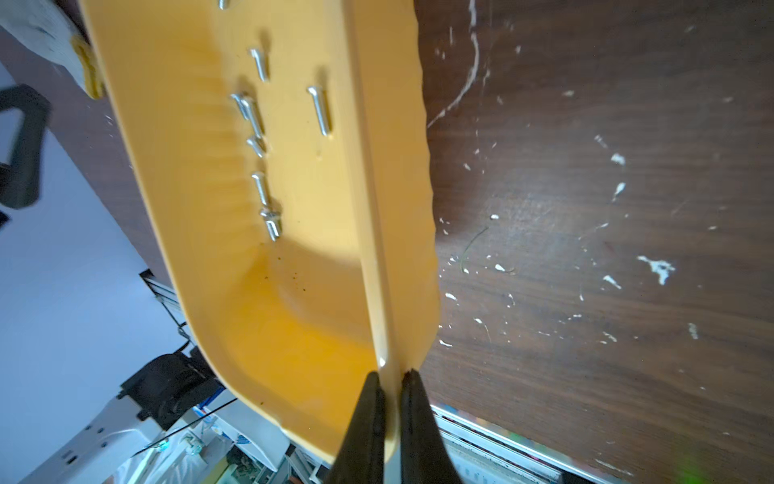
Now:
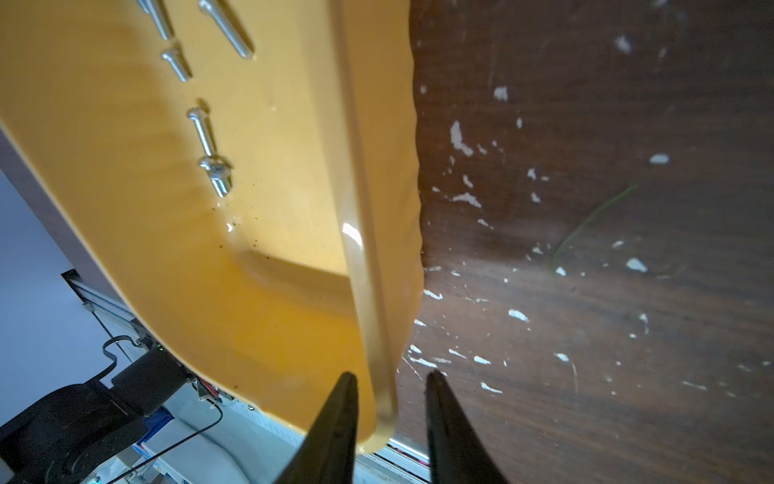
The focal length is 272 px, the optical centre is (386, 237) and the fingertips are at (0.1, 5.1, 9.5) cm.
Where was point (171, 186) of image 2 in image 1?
[234, 224]
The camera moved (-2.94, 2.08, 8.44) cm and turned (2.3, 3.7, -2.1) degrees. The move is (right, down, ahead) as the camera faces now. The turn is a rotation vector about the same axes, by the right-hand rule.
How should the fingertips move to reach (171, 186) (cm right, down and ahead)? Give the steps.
Match in image 1: (234, 224)
Lens distortion: small
Without the rotation = (234, 224) rotated by (-2.3, -3.7, 2.1) degrees = (211, 229)
Parallax in y = 229 - 186 = 43 px
Pixels from centre = 229 - 237 = -8 px
Depth = (focal length × move down - pixels from centre × move ahead) / parallax = (272 × 2.08 - (-8) × 8.44) / 43 = (565.76 - (-67.52)) / 43 = 633.28 / 43 = 14.7 cm
Right of the camera ≈ -11.7 cm
Down from the camera ≈ -2.6 cm
From the fingertips = (right, down, depth) - fingertips = (-11.7, -2.6, 14.7) - (0.1, 5.1, 9.5) = (-11.8, -7.7, 5.2) cm
Would the fingertips close on that exact spot? no
